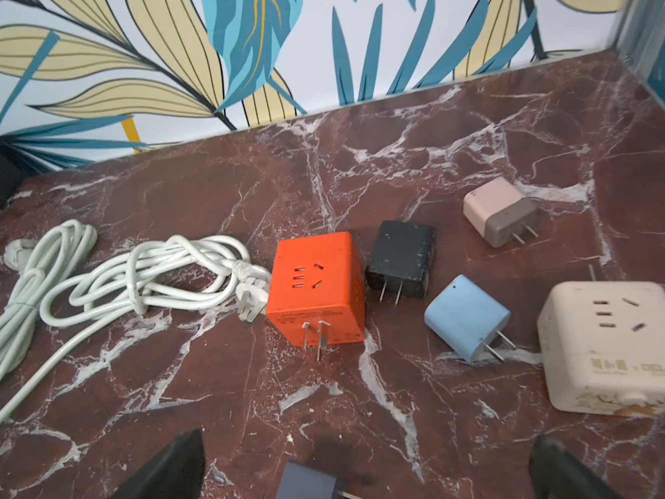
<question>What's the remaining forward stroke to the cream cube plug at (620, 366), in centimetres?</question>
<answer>around 6.8 cm</answer>
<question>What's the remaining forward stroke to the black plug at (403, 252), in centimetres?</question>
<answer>around 18.3 cm</answer>
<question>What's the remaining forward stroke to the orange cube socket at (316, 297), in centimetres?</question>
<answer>around 13.0 cm</answer>
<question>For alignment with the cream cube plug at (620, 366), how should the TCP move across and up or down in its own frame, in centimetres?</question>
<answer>13.0 cm right, then 3.3 cm down</answer>
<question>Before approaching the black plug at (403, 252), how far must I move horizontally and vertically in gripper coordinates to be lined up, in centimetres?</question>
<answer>3.3 cm right, then 2.8 cm down</answer>
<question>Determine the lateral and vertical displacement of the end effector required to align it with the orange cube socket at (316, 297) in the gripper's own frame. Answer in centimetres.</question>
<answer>3.1 cm left, then 3.5 cm down</answer>
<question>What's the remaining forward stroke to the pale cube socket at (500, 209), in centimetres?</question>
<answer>around 20.1 cm</answer>
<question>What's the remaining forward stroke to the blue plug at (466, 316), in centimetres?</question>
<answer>around 12.9 cm</answer>
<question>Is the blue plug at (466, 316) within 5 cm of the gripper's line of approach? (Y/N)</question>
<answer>N</answer>
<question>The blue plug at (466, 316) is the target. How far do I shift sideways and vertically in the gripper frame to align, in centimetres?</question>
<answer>7.2 cm right, then 4.9 cm down</answer>
